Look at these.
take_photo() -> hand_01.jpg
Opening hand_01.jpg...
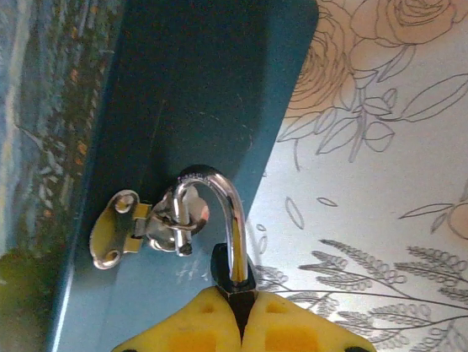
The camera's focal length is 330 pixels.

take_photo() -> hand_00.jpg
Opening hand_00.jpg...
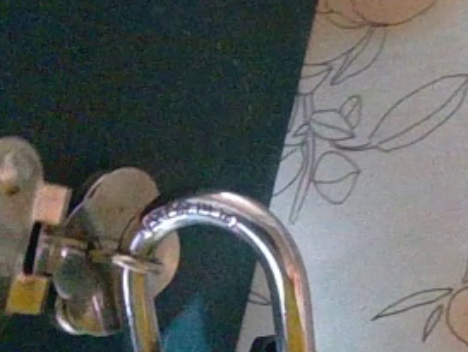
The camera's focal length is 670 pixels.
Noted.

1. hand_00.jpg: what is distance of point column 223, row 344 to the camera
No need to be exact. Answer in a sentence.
Relative to the camera, point column 223, row 344 sits at a depth of 12 cm.
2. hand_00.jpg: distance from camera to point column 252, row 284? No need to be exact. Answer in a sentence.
The distance from the camera to point column 252, row 284 is 13 cm.
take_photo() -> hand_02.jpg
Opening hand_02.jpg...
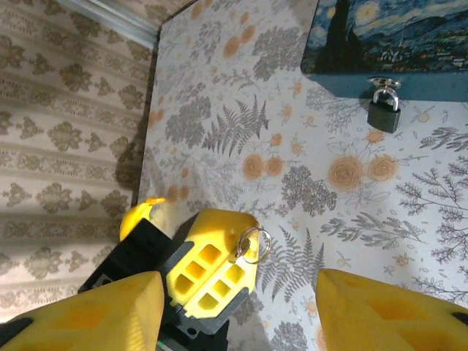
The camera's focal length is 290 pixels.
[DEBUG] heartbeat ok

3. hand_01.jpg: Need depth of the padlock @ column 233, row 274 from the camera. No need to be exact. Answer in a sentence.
The padlock @ column 233, row 274 is at a depth of 9 cm.
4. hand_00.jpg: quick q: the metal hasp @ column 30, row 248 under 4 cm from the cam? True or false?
false
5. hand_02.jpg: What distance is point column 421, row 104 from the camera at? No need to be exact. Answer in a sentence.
Relative to the camera, point column 421, row 104 sits at a depth of 29 cm.
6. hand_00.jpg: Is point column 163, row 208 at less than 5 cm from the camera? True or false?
false
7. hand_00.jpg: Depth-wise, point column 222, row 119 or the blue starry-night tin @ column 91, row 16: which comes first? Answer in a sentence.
Depth-wise, of point column 222, row 119 and the blue starry-night tin @ column 91, row 16, the nearer is the blue starry-night tin @ column 91, row 16.
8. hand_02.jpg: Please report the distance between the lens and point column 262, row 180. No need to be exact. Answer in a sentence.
Measured from the camera, point column 262, row 180 is 43 cm away.
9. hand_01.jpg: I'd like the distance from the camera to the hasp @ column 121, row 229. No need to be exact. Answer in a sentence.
The range from the camera to the hasp @ column 121, row 229 is 8 cm.
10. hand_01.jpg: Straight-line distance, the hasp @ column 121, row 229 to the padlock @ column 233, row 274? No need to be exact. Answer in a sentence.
The distance from the hasp @ column 121, row 229 to the padlock @ column 233, row 274 is 3 cm.
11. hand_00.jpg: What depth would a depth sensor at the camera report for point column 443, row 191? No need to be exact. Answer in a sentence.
Looking through the camera, point column 443, row 191 is about 11 cm away.
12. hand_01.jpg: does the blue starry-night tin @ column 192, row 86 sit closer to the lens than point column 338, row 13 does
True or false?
true
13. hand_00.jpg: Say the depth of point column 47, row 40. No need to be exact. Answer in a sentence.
From where the picture was taken, point column 47, row 40 is about 7 cm away.
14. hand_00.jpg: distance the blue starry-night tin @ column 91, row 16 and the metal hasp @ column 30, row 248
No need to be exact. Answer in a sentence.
Going straight from the blue starry-night tin @ column 91, row 16 to the metal hasp @ column 30, row 248 covers 3 cm.
